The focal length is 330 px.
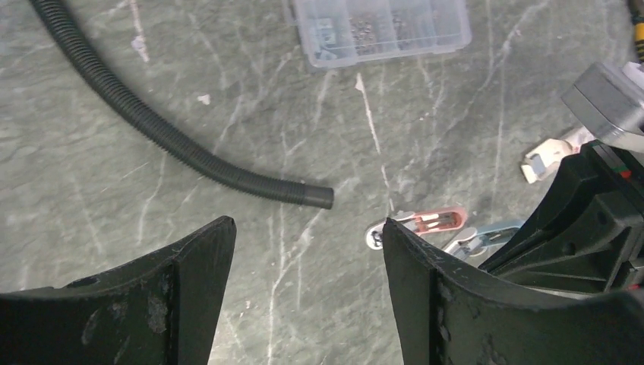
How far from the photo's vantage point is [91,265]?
31.3cm

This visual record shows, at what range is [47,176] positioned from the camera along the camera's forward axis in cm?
30.5

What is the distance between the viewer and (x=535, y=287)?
25.3 cm

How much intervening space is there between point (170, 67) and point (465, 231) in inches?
15.58

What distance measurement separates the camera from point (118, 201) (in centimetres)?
32.0

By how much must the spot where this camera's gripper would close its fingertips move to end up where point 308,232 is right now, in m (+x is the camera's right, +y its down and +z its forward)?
(-0.008, 0.037, 0.224)

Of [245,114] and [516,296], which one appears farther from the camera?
[245,114]

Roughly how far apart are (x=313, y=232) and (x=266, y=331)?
0.119 m

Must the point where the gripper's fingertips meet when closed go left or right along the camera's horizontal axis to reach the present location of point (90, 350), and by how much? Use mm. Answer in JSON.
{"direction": "left", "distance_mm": 36}

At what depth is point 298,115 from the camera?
372mm

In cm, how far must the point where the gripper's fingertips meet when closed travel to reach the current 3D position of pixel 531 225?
18.0

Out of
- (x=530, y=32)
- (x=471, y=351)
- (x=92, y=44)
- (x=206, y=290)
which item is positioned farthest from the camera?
(x=530, y=32)

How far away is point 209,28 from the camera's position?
1.138 feet

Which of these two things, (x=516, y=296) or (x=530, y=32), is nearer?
(x=516, y=296)

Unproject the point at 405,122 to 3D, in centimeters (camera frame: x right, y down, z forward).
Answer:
(10.6, -7.8, 40.9)

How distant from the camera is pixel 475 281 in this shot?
0.078 meters

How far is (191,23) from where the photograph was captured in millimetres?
342

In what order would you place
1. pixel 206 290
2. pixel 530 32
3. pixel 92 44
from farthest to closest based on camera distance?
pixel 530 32, pixel 92 44, pixel 206 290

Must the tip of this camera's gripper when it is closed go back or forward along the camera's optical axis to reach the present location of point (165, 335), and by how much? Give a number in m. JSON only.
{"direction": "back", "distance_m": 0.066}

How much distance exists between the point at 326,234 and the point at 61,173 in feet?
0.889

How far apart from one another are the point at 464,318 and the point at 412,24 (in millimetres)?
378

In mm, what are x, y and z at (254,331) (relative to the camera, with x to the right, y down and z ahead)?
(-73, 160, 354)

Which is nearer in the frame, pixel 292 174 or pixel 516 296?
pixel 516 296

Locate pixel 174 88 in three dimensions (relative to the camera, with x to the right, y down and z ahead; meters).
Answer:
(-0.151, -0.099, 0.336)

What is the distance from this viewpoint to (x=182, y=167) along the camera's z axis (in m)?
0.337

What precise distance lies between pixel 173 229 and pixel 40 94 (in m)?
0.174

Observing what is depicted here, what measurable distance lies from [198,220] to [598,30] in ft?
2.117
